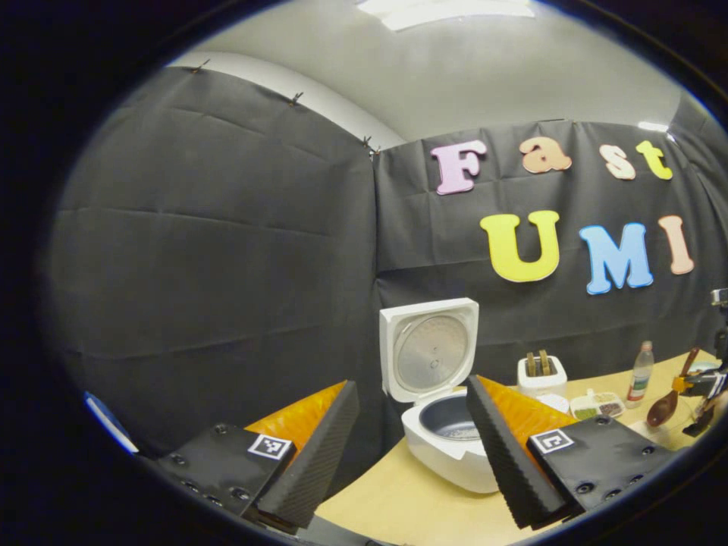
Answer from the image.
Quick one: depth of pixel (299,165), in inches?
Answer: 37.7 inches
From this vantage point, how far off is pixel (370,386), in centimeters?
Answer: 103.8 centimeters
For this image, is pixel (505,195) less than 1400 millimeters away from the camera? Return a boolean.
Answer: true
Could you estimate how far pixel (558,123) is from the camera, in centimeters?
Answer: 71.0 centimeters
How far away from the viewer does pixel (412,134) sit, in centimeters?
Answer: 287.6 centimeters
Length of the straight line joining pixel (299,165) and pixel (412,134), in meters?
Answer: 2.725 meters
